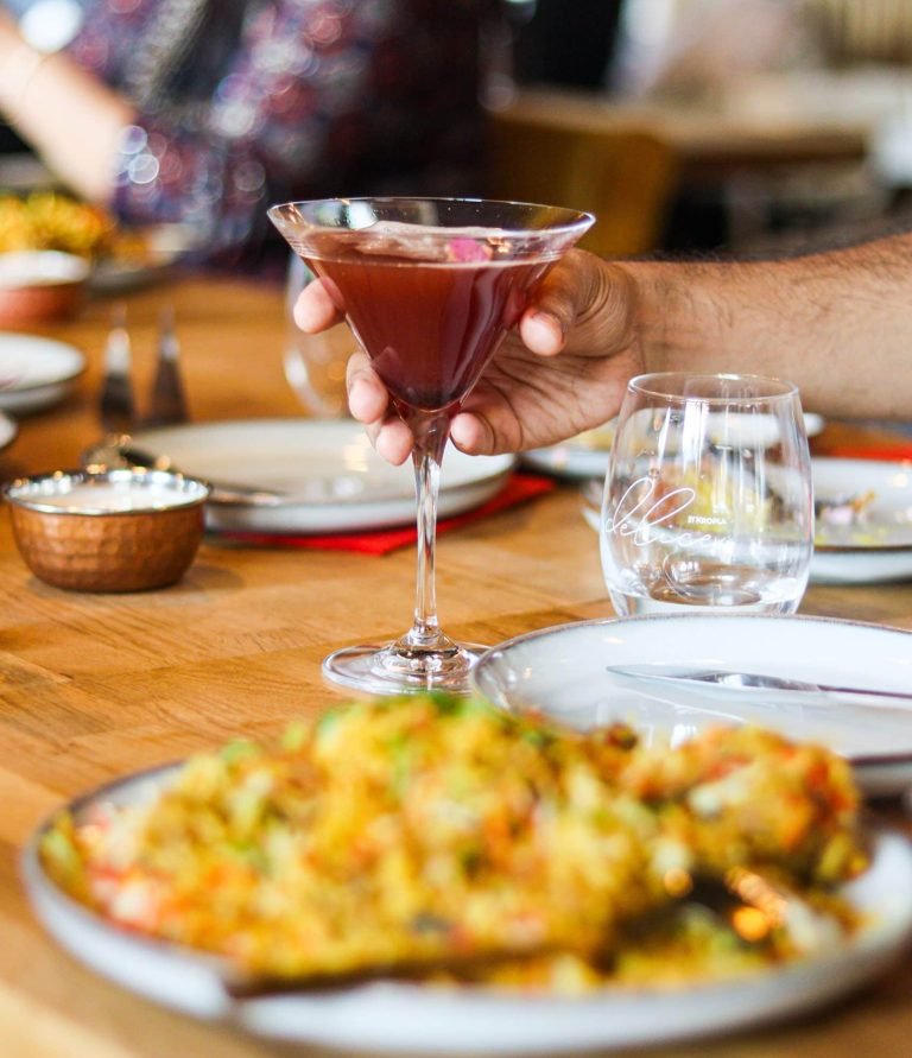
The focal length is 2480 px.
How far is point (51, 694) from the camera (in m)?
1.008
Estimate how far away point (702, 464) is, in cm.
102.3
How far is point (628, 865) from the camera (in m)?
0.773
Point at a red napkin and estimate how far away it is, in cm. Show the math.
Pixel: (405, 533)
Edges: (227, 538), (555, 486)
Span in pixels = √((555 - 227)² + (538 - 486)²) = 332 px
Physical span ≈ 16.5 cm
Distance from the camera = focal length × physical span / span in pixels = 2480 × 16.5 / 332 = 123.3 cm
